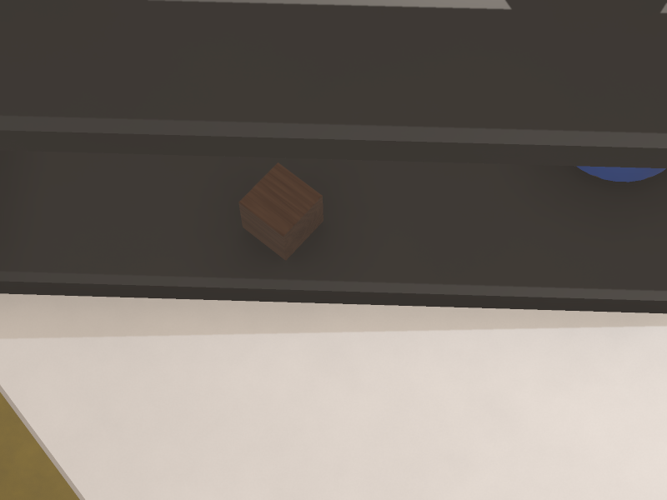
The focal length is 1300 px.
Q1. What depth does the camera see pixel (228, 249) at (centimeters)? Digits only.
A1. 64.8

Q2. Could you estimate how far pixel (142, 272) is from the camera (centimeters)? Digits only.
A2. 64.3

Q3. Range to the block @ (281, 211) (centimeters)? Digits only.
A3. 62.4

